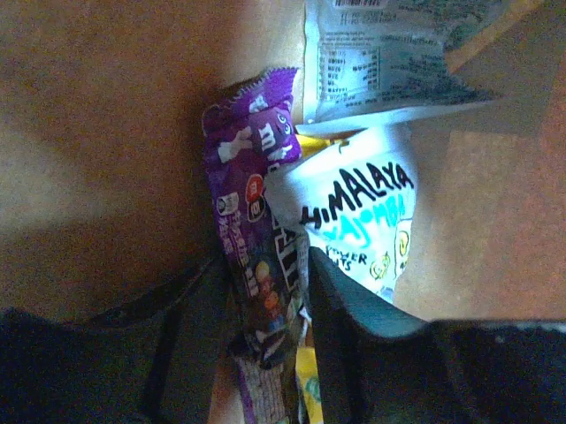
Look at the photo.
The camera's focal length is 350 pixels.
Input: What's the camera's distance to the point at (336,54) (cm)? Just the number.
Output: 14.8
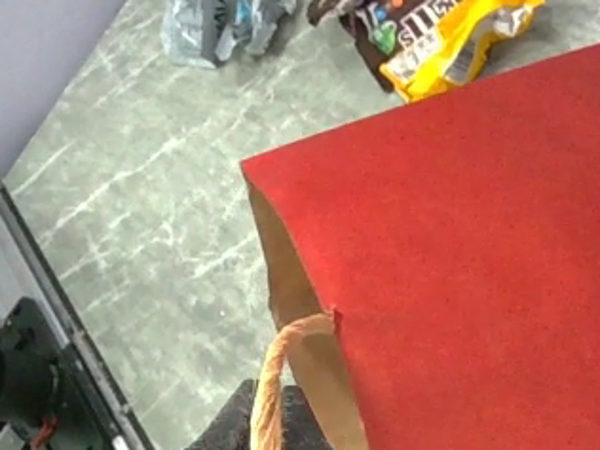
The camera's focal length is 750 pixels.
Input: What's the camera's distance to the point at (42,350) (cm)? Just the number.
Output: 68.0
